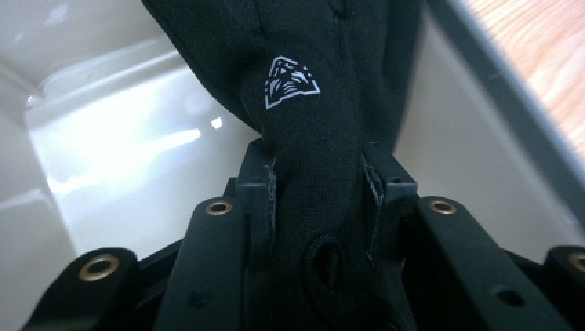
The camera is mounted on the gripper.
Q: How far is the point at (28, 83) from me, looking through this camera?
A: 17.0 centimetres
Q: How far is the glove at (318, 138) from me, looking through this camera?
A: 8.7 centimetres
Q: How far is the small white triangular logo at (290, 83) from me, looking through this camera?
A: 9.4 centimetres
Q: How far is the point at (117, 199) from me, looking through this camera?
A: 16.5 centimetres
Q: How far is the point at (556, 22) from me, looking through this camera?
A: 24.2 centimetres
